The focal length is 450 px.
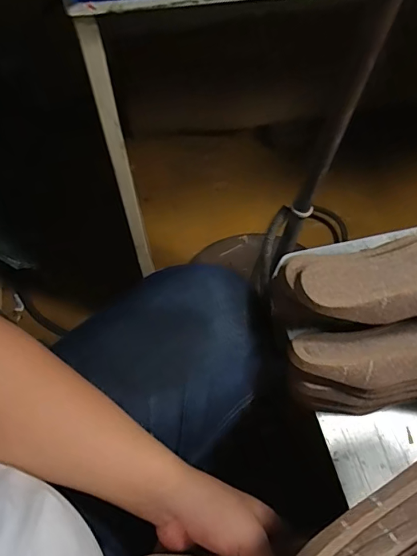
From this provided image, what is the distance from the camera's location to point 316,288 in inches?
16.05

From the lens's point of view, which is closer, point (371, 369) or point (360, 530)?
point (360, 530)

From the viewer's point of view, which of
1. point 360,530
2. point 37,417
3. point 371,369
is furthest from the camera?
point 371,369

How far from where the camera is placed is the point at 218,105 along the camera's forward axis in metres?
1.143

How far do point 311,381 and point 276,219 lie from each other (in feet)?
1.006

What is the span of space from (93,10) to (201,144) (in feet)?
2.846

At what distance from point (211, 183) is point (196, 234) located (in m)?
0.153

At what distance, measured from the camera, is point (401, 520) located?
269 millimetres

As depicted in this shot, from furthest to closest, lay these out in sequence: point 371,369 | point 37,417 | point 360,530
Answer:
point 371,369
point 37,417
point 360,530

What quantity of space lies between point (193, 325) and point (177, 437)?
0.391 ft

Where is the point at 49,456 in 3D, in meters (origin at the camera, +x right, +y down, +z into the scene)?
(-0.137, 0.156, 0.392)

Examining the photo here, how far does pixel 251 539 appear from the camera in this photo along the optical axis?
37.0 cm

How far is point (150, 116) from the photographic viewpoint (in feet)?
3.808

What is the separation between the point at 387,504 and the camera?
0.271 m

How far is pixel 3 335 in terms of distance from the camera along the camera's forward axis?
402 millimetres

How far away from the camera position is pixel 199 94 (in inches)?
43.50

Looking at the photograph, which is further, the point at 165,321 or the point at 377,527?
the point at 165,321

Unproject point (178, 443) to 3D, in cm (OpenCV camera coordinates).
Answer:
(-3.0, 17.4, 46.4)

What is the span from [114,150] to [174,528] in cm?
39.8

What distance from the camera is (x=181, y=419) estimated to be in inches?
18.15

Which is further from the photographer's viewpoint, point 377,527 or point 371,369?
point 371,369

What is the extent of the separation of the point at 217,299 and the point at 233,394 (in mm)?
107

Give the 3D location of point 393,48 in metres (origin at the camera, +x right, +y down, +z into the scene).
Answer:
(0.442, -0.540, 1.050)
